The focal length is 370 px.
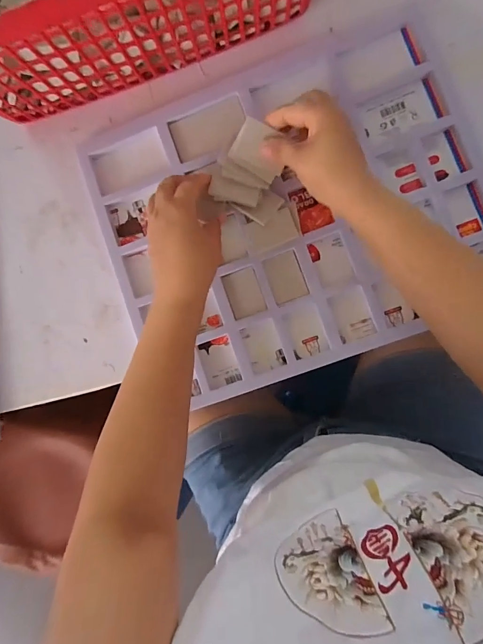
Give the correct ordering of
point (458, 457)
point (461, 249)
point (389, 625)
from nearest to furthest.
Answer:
point (389, 625) < point (461, 249) < point (458, 457)

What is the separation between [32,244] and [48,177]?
3.52 inches

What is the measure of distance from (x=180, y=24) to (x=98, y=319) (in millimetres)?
329

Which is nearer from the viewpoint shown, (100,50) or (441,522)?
(441,522)

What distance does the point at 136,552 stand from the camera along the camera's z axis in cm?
26.4

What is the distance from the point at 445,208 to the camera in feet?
1.32

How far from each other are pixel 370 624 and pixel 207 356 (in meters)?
0.30

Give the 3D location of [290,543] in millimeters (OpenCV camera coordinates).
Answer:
(33, 150, 252)

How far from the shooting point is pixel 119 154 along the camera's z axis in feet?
1.51

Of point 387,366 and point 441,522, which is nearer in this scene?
point 441,522

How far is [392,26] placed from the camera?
16.89 inches

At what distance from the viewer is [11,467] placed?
67.9cm

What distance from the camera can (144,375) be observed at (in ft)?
1.03

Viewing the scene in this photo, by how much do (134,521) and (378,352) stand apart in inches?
14.87

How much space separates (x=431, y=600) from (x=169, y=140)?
0.47 meters

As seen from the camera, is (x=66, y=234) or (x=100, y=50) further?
(x=66, y=234)

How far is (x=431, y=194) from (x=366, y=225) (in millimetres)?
141

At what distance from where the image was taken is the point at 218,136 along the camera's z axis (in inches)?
16.03

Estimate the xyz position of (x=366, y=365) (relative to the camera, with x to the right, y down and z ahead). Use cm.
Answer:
(18.0, 6.3, 53.5)

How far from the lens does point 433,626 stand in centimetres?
16.8

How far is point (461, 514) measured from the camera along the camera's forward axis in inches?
8.14

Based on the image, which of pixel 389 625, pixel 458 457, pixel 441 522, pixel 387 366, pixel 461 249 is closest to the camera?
pixel 389 625

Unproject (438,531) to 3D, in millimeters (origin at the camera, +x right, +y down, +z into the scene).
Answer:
(107, 114, 202)
